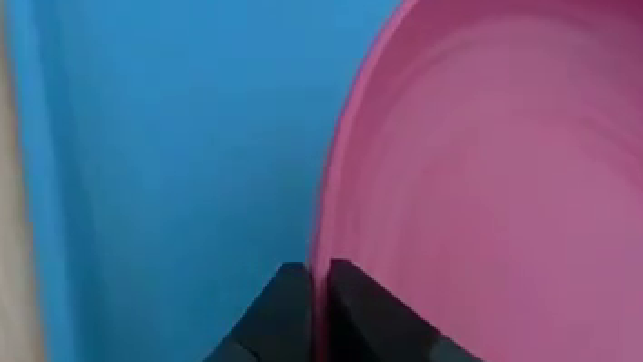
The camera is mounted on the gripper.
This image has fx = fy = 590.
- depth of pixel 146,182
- approximately 208 mm
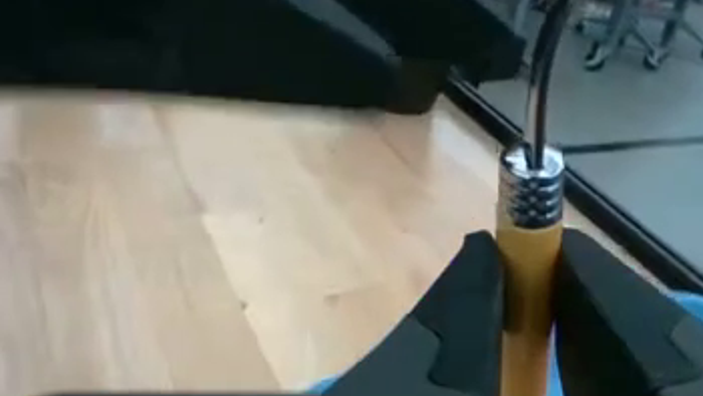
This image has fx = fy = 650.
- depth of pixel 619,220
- approximately 502 mm
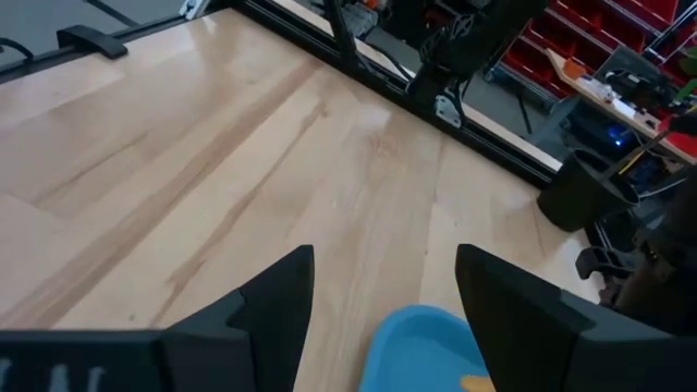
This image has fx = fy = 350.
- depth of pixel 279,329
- approximately 72 mm
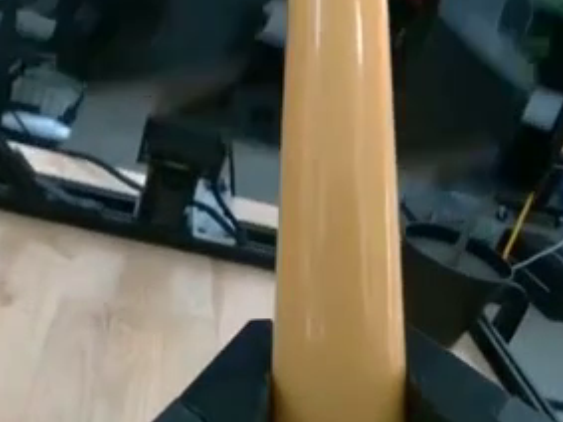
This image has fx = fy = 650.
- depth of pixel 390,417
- approximately 80 mm
